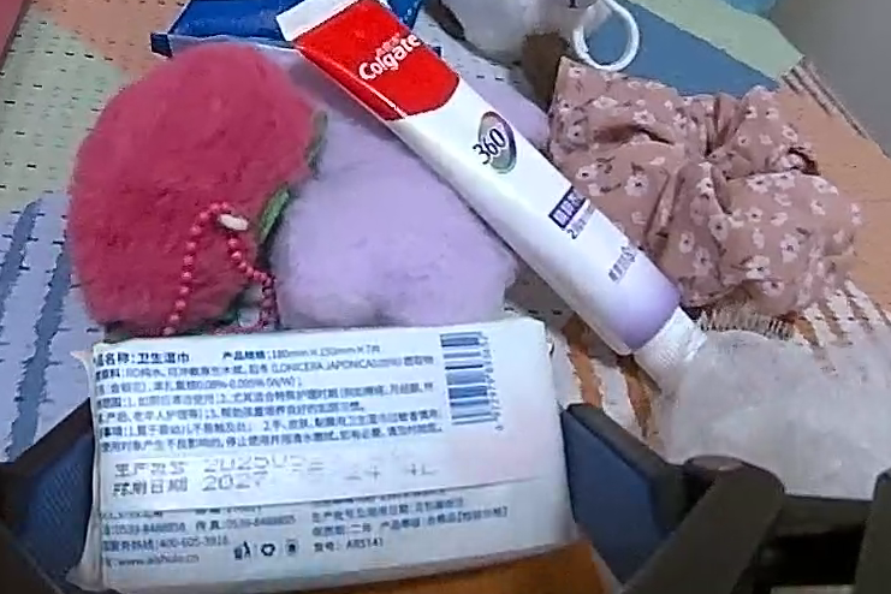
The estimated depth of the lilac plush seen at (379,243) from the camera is 0.195 m.
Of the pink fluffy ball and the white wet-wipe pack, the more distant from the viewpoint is the pink fluffy ball.
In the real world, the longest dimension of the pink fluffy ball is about 0.067 m.
